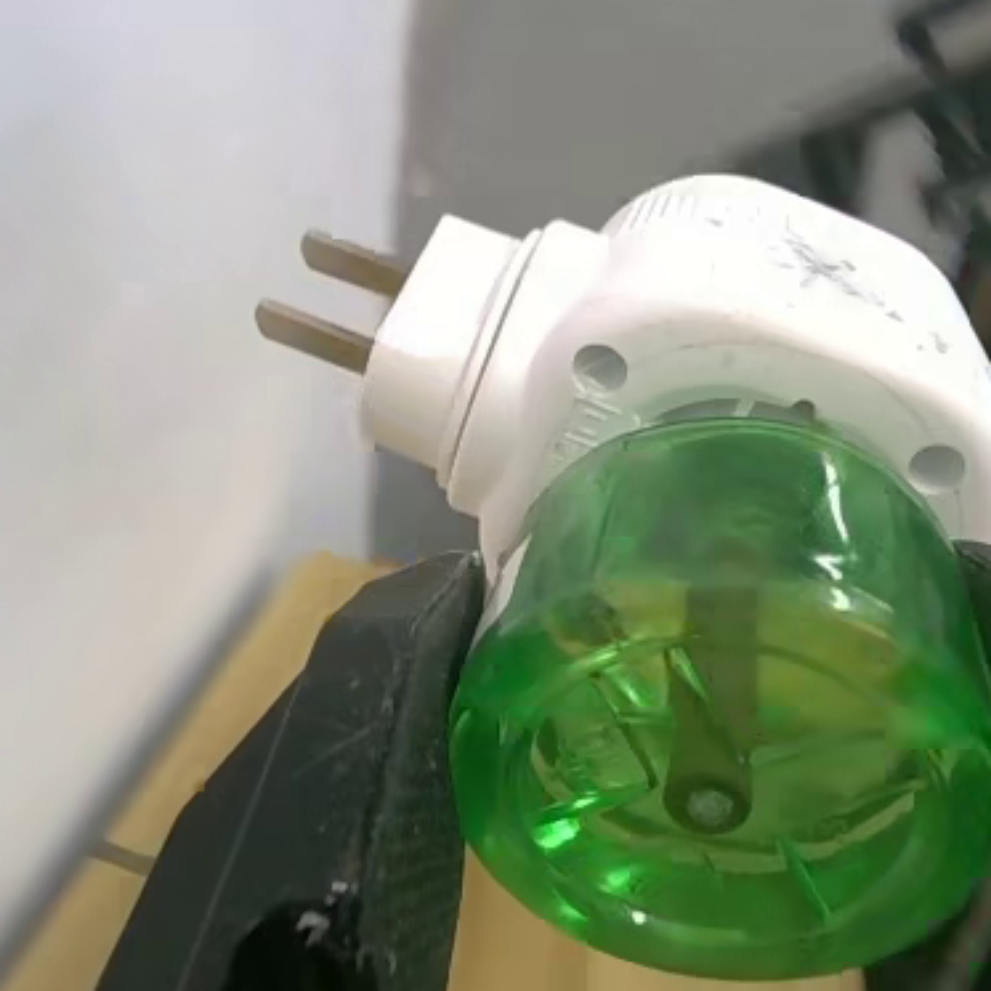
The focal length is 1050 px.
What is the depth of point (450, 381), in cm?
10.5
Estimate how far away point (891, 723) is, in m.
0.076
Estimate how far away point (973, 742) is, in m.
0.075
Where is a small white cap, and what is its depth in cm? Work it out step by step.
Pixel: (426, 341)
Edge pixels: (395, 451), (471, 224)
Size in the image = sqrt((471 - 395)^2 + (451 - 224)^2) = 239 px
Actual size: about 2.6 cm
Distance = focal length * actual size / size in the image = 1050 * 2.6 / 239 = 11.4 cm
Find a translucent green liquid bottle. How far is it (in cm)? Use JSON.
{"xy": [731, 761], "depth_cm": 7.9}
